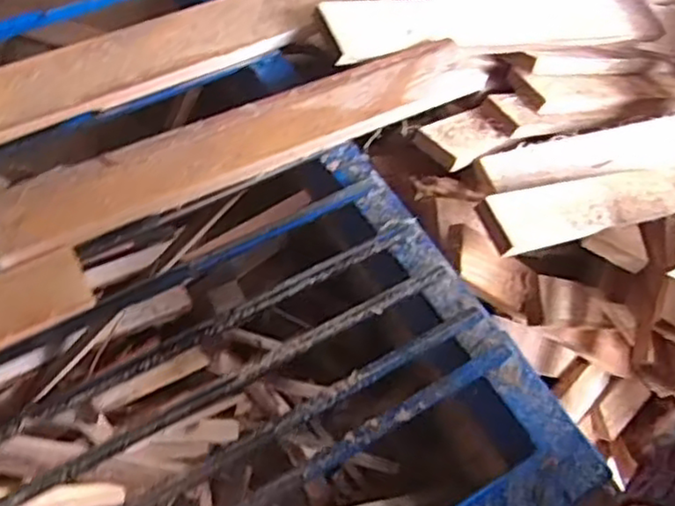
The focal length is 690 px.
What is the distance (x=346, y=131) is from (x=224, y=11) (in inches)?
7.39

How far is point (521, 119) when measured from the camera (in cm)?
76.5

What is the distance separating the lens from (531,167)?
2.445 feet

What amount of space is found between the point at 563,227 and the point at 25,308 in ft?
1.576

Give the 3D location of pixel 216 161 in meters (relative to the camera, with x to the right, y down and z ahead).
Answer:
(-0.107, -0.082, 0.585)

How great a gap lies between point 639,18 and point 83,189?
711 mm

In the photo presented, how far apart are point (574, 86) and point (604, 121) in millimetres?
65

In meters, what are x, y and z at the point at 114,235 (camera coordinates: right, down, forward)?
(-0.188, -0.016, 0.561)

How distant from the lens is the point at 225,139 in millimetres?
595

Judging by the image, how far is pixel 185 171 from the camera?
1.883 ft

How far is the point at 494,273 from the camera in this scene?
0.736m

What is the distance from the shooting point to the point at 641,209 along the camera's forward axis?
75.2 centimetres

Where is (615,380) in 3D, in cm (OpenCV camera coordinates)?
(38.4, 17.1, 103.8)

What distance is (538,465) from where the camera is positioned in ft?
1.720

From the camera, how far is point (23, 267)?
1.678ft

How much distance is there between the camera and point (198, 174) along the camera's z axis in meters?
0.576

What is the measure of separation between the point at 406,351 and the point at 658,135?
0.483 meters
